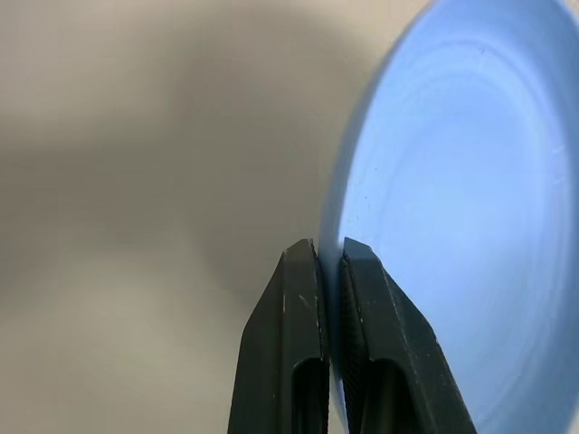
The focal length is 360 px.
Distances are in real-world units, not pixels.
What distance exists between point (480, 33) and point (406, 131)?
54 millimetres

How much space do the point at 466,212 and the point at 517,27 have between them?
0.255 feet

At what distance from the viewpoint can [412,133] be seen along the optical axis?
0.414 ft

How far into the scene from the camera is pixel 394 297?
7.1cm

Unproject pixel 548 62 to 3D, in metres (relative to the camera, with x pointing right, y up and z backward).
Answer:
(0.115, 0.069, -0.157)

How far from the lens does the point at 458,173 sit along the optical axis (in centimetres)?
14.3

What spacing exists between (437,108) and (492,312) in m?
0.097

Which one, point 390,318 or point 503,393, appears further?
point 503,393

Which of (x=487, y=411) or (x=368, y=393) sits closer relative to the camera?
(x=368, y=393)

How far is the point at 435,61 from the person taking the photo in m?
0.126

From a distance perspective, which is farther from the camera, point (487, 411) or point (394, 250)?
point (487, 411)

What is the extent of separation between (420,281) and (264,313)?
80mm

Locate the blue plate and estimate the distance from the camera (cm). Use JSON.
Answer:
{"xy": [461, 226], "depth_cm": 14.6}

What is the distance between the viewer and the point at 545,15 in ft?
0.471

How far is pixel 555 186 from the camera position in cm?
18.3

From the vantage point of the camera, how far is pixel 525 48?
5.93 inches

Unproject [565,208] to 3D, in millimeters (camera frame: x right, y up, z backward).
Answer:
(146, 6, -187)

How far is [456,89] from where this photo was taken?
0.138m
